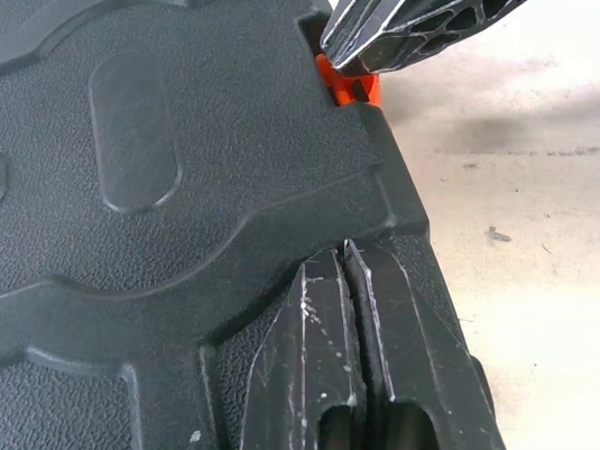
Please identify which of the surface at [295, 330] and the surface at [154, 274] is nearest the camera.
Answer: The surface at [295, 330].
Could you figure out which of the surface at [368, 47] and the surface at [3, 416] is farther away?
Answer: The surface at [368, 47].
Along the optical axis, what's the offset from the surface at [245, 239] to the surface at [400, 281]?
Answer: -2 cm.
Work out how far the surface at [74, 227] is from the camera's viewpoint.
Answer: 11 cm.
